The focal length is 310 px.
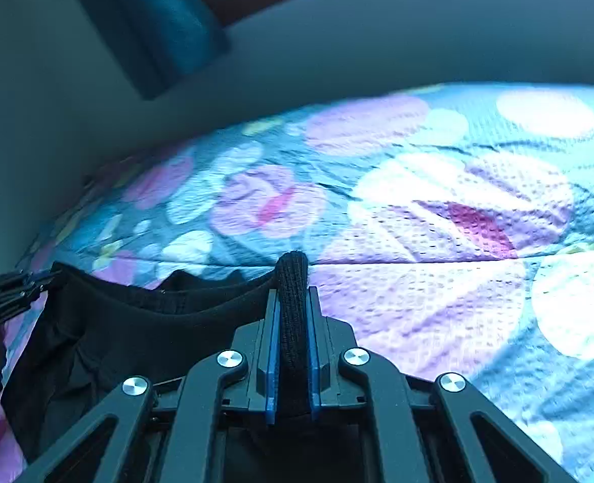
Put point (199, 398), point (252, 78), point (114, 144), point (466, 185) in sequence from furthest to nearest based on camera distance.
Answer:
point (114, 144) → point (252, 78) → point (466, 185) → point (199, 398)

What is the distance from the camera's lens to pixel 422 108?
333 mm

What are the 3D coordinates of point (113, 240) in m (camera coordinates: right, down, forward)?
(-0.310, 0.003, 0.458)

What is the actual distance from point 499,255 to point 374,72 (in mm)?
434

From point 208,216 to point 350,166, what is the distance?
0.595 ft

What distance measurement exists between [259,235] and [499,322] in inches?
8.93

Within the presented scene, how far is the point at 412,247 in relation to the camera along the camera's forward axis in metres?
0.219

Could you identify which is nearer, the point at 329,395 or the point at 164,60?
the point at 329,395

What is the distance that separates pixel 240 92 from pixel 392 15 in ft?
1.182

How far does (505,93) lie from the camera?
283mm

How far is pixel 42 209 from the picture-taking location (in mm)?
846

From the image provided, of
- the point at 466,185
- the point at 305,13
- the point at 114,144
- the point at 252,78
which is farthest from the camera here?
the point at 114,144

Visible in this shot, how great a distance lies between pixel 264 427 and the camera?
6.8 centimetres

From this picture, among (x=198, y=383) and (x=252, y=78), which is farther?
(x=252, y=78)

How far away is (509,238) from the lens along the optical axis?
18.4 centimetres

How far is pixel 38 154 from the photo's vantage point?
0.784 m

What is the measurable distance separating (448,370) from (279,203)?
0.765ft

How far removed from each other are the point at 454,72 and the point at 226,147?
1.350ft

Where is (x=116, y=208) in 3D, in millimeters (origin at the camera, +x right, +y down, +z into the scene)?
(-369, -61, 554)

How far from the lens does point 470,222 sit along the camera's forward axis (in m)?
0.208

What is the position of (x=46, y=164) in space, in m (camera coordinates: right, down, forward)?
(-0.906, -0.260, 0.824)

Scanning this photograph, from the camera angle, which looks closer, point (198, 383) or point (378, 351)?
point (198, 383)

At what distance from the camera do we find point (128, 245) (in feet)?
1.383
